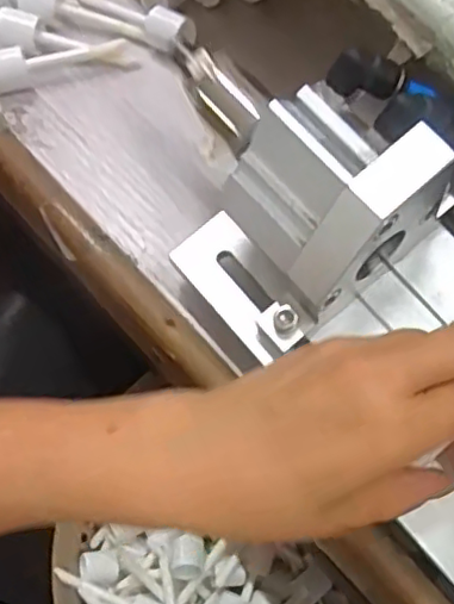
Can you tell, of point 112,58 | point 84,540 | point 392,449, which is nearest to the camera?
point 392,449

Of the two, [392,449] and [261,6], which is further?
[261,6]

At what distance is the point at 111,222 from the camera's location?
371 mm

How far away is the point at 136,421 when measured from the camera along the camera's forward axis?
23.4cm

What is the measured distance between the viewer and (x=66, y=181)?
0.380m

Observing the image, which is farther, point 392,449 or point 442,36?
point 442,36

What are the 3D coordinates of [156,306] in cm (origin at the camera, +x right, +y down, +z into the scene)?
(-3.3, 0.4, 34.2)

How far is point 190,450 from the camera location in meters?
0.222

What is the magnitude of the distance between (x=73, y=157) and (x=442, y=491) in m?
0.262

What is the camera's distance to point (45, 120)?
1.325 feet

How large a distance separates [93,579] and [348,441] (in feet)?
0.954

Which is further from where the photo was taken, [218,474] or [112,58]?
[112,58]

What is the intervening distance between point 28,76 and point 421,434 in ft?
0.993

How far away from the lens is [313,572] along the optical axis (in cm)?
45.2

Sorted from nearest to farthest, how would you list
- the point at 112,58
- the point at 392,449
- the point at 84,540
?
the point at 392,449
the point at 112,58
the point at 84,540

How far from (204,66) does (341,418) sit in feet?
0.586

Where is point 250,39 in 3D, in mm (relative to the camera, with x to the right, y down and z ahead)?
(16, -154, 439)

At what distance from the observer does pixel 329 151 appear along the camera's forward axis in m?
0.269

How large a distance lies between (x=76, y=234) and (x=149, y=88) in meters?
0.109

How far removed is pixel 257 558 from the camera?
0.445 metres

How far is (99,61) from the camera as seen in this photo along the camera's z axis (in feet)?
1.356

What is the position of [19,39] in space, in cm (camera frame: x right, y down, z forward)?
(-11.1, -14.0, 41.0)

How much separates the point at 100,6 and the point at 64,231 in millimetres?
144
